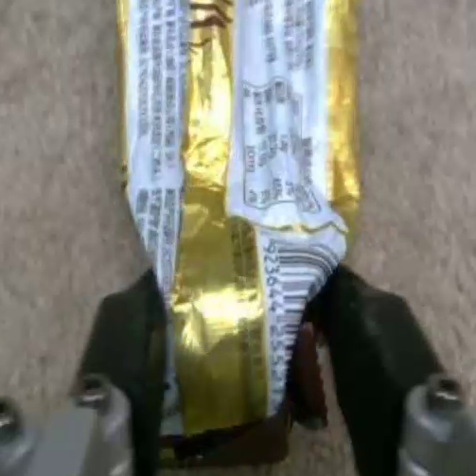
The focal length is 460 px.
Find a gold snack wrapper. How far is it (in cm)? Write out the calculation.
Position in the image: (238, 49)
Edge pixels: (128, 197), (359, 197)
Size in the image = 359 − 128 = 231 px
Real size ≈ 5.7 cm
Depth = focal length × real size ÷ size in the image = 460 × 5.7 ÷ 231 = 11.4 cm
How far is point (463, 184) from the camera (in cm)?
14.8
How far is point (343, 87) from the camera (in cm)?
11.5
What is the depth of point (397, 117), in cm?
15.4
